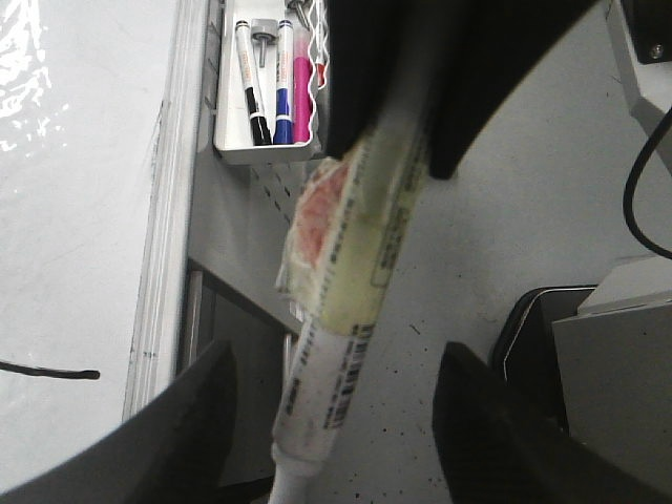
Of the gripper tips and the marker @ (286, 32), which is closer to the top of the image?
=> The marker @ (286, 32)
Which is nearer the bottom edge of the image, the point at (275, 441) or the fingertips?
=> The point at (275, 441)
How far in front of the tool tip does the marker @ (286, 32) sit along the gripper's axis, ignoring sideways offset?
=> 16.7 in
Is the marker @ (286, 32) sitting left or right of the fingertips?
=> Left
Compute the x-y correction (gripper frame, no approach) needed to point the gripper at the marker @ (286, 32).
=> Left: 1.6 in; up: 3.0 in
